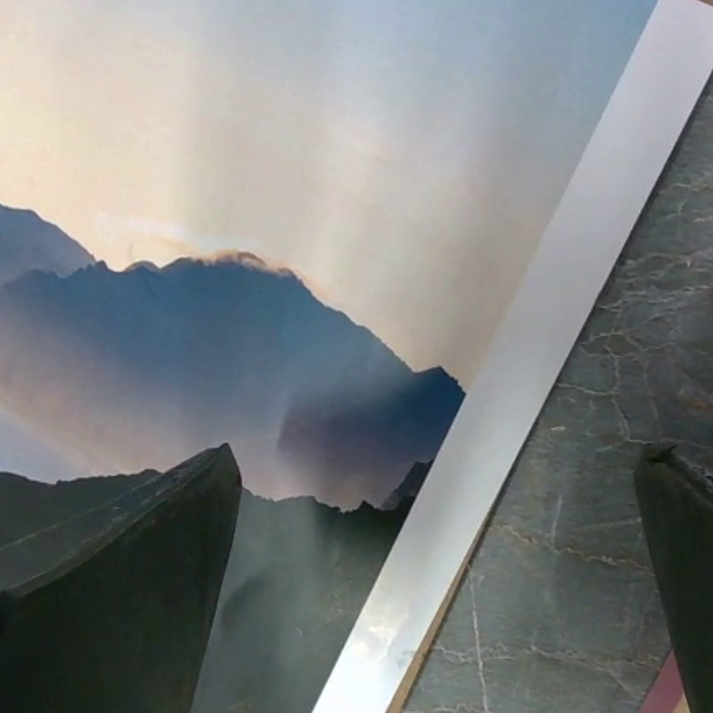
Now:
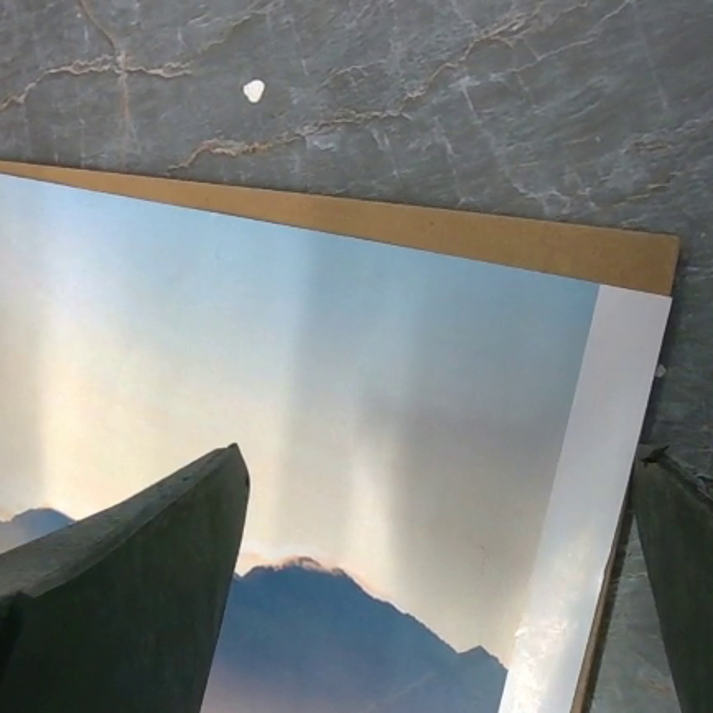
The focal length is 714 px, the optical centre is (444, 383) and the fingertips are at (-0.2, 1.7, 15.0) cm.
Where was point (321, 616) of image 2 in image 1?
[256, 320]
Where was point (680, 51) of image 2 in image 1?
out of view
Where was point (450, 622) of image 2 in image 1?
[411, 338]
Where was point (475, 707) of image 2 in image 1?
[421, 428]
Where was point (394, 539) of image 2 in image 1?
[361, 242]
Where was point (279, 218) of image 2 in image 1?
out of view
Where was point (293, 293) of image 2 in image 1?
out of view
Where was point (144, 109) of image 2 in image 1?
out of view
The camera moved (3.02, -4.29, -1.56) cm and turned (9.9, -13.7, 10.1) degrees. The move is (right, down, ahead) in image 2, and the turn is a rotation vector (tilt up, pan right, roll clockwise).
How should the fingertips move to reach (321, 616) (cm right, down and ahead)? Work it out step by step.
In image 1: (256, 320)
Lens distortion: small
With the camera's turn undone = (256, 320) rotated by (-9.9, 13.7, -10.1) degrees = (433, 462)
Disparity in y = 462 - 616 = -154 px
Pixels from centre = 462 - 383 = 79 px
Depth = (focal length * move down - pixels from centre * move ahead) / disparity = (714 * (-4.29) - 79 * (-1.56)) / (-154) = (-3063.06 - (-123.24)) / (-154) = -2939.82 / (-154) = 19.1 cm
Right of the camera = (x - centre x) * depth / focal length = (321 - 444) * 19.1 / 714 = -3.3 cm
Down from the camera = (y - centre y) * depth / focal length = (616 - 383) * 19.1 / 714 = 6.2 cm
From the fingertips = (right, down, depth) - fingertips = (-3.3, 6.2, 19.1) - (-0.2, 1.7, 15.0) = (-3.1, 4.5, 4.1) cm
If I closed now, would that point be between the fingertips? no
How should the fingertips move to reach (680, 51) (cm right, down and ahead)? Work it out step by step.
In image 1: out of view, so can't triangulate
Depth by eye ≈ 14.9 cm
Right of the camera = (x - centre x) * depth / focal length = (680 - 444) * 14.9 / 714 = 4.9 cm
Down from the camera = (y - centre y) * depth / focal length = (51 - 383) * 14.9 / 714 = -6.9 cm
From the fingertips = (right, down, depth) - fingertips = (4.9, -6.9, 14.9) - (-0.2, 1.7, 15.0) = (5.1, -8.6, -0.1) cm
If I closed now, would that point be between the fingertips? no
